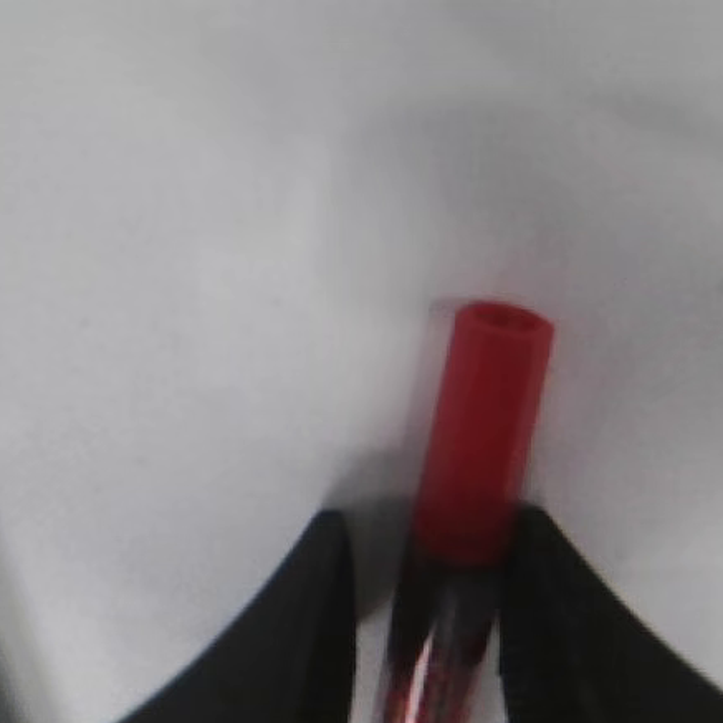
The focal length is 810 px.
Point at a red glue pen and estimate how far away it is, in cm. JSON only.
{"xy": [500, 339], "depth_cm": 9.4}
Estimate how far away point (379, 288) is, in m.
0.104
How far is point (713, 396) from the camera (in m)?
0.108
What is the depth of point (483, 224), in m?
0.100
